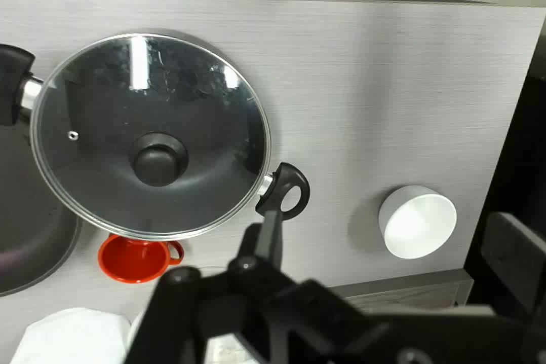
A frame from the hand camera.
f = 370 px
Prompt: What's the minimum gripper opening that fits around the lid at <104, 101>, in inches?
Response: 10.0 inches

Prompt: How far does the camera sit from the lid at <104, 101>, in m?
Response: I'd say 0.373 metres.

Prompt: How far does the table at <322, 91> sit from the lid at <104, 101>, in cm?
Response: Roughly 28.9 centimetres.

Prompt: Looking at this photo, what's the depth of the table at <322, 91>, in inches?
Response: The camera is 21.6 inches from the table at <322, 91>.

